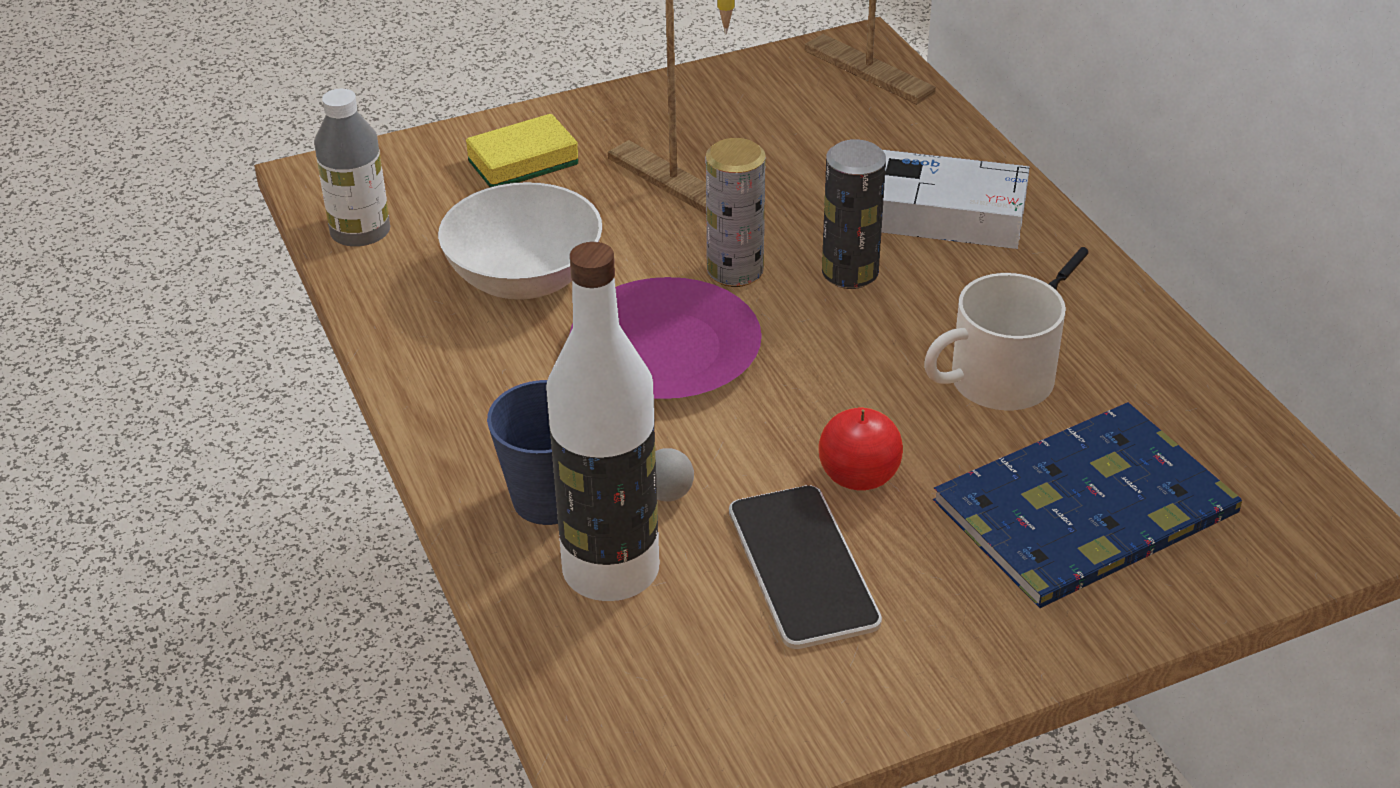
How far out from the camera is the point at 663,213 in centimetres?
179.5

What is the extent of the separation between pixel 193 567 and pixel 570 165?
826mm

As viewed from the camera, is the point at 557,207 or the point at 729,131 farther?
the point at 729,131

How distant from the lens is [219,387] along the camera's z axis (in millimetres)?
2591

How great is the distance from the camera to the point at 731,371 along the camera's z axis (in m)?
1.592

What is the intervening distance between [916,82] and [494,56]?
57.82 inches

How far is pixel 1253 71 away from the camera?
1.604m

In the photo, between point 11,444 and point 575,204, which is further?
point 11,444

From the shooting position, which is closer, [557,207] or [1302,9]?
[1302,9]

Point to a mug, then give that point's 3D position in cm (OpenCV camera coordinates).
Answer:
(999, 357), at (25.0, -3.0, 153.5)

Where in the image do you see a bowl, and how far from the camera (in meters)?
[518,238], 1.749 meters

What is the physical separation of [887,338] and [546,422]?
1.115 ft

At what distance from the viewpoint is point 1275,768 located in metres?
1.882

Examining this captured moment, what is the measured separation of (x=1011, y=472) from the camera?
149.2 cm

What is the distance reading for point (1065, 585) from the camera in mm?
1399

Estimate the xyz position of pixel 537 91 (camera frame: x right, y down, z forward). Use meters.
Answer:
(-0.280, -0.522, 3.176)

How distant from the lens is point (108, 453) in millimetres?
2489

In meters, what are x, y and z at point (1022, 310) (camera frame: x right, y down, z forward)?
(0.281, -0.073, 1.604)

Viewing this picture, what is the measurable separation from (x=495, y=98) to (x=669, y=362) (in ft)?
5.406
